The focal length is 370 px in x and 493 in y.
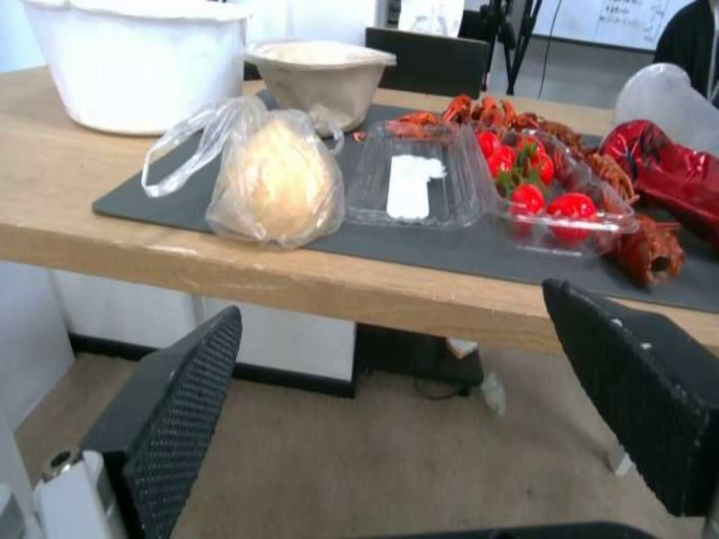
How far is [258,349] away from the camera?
3.693 ft

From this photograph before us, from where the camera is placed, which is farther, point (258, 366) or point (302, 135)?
point (258, 366)

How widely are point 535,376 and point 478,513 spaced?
1.700 feet

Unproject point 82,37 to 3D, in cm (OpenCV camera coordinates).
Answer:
(-24.8, -16.0, 32.1)

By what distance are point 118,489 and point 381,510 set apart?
948 millimetres

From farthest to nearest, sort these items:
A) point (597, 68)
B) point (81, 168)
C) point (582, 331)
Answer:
point (597, 68), point (81, 168), point (582, 331)

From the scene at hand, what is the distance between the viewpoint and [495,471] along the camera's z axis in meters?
1.02

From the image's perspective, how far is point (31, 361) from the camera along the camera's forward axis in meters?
0.98

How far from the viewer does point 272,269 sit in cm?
22.9

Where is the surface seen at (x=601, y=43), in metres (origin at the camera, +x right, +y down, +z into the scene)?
(1.531, -1.102, 2.263)

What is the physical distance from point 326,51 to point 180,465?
47.6 cm

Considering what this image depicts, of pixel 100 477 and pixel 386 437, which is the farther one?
pixel 386 437

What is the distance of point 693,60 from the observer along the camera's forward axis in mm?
1527

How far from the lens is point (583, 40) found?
7.430 feet

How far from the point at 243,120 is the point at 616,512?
119.3 cm

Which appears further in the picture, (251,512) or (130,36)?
(251,512)

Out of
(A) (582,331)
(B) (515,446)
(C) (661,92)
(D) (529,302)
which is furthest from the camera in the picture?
(B) (515,446)

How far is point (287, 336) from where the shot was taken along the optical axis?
1.09 meters

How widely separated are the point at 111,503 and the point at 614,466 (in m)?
1.32

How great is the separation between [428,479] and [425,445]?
0.09 m

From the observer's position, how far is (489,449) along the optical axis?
1064mm

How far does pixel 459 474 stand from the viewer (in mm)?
1001

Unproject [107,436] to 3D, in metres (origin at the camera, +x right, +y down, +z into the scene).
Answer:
(-0.048, 0.023, 0.068)
